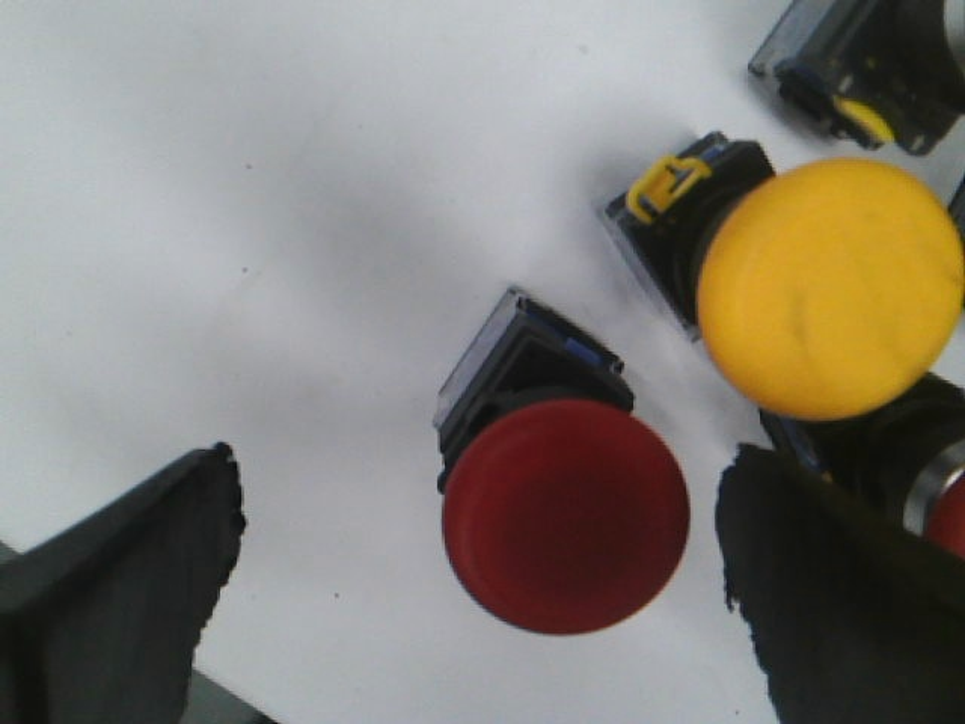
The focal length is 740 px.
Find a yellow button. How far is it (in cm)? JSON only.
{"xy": [833, 285], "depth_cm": 10.7}
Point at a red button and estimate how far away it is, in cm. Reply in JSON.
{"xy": [567, 512], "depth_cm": 11.2}
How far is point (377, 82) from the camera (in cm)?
16.7
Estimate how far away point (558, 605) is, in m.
0.12
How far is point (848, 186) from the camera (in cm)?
10.4
